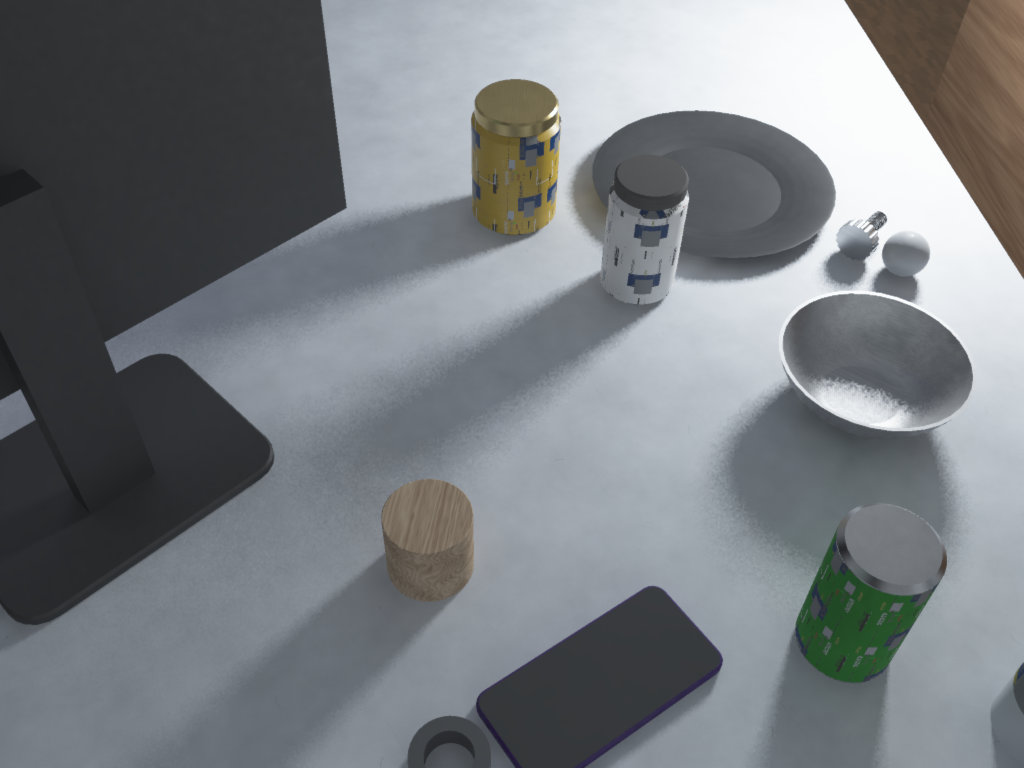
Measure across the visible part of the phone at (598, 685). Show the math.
Real size ≈ 15.9 cm
Edge pixels: (502, 749), (693, 622)
Size in pixels = √((693 − 502)² + (749 − 622)²) = 229 px
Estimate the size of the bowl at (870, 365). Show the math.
Real size ≈ 15.0 cm
Edge pixels: (783, 365), (974, 365)
Size in pixels = 974 − 783 = 191 px
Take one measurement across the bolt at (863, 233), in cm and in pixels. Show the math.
Real size ≈ 5.8 cm
Edge pixels: (841, 252), (886, 215)
Size in pixels = √((886 − 841)² + (252 − 215)²) = 58 px
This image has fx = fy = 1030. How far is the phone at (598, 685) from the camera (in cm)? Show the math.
Depth = focal length × real size ÷ size in pixels = 1030 × 15.9 ÷ 229 = 71.5 cm
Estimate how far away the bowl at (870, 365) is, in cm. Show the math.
Depth = focal length × real size ÷ size in pixels = 1030 × 15.0 ÷ 191 = 80.9 cm
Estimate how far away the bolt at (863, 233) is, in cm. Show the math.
Depth = focal length × real size ÷ size in pixels = 1030 × 5.8 ÷ 58 = 103.0 cm
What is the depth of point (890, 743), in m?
0.67
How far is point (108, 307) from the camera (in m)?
0.70
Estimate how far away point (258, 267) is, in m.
0.96
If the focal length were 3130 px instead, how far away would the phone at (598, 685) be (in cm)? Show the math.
Depth = focal length × real size ÷ size in pixels = 3130 × 15.9 ÷ 229 = 217.3 cm
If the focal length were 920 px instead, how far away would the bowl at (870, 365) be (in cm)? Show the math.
Depth = focal length × real size ÷ size in pixels = 920 × 15.0 ÷ 191 = 72.3 cm
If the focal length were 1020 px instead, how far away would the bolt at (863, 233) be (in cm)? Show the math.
Depth = focal length × real size ÷ size in pixels = 1020 × 5.8 ÷ 58 = 102.0 cm
